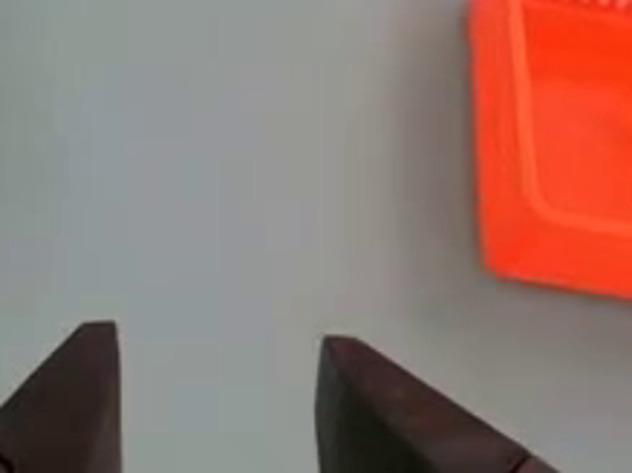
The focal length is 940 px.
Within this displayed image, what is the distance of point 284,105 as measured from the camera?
33.5cm

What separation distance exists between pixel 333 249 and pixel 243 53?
83 mm

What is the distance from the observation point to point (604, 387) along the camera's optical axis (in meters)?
0.313

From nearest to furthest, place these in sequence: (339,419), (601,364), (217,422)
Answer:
(339,419), (217,422), (601,364)

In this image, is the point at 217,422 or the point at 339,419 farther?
the point at 217,422

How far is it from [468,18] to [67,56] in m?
0.157

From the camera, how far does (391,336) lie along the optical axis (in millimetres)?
302

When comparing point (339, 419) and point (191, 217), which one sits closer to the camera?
point (339, 419)

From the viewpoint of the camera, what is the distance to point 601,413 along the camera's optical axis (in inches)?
12.15

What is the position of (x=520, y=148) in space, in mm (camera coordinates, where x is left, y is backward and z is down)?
(-57, -283, -25)

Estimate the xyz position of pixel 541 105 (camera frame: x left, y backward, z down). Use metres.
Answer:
(-0.080, -0.362, -0.048)

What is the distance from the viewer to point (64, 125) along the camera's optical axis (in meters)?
0.306

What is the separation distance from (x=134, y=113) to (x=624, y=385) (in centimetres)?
18.0

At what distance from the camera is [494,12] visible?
32.8 centimetres

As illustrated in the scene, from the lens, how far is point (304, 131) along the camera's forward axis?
332 millimetres

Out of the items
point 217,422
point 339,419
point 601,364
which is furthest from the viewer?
point 601,364

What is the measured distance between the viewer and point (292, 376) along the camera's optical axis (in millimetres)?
286

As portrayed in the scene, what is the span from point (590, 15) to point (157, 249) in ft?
0.669

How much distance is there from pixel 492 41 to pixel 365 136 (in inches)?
2.06

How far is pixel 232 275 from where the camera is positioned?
0.296 m

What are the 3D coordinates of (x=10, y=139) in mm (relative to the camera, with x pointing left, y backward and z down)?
(101, -298, -32)

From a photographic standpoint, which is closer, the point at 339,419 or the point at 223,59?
the point at 339,419

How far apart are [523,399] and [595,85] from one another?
134 mm
